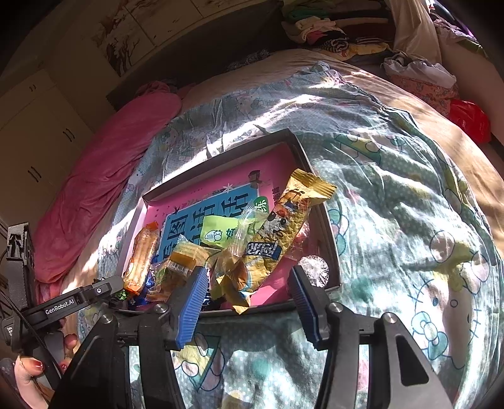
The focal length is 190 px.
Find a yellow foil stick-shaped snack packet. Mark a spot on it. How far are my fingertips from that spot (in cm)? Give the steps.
Where the fingertips would meet: at (251, 273), depth ≈ 12.9 cm
Yellow foil stick-shaped snack packet: at (305, 191), depth ≈ 13.1 cm
Forward = object depth - fingertip depth = 13.1 - 12.9 = 0.2 cm
Right of the fingertips ≈ 3.8 cm
Down from the fingertips ≈ -5.7 cm
Distance = √(forward² + right² + down²) = √(0.2² + 3.8² + (-5.7)²) = 6.9 cm
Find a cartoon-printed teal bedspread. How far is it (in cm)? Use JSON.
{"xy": [392, 229], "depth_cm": 15.2}
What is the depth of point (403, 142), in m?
0.18
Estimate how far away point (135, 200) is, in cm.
43.3
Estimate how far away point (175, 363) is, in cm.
16.4
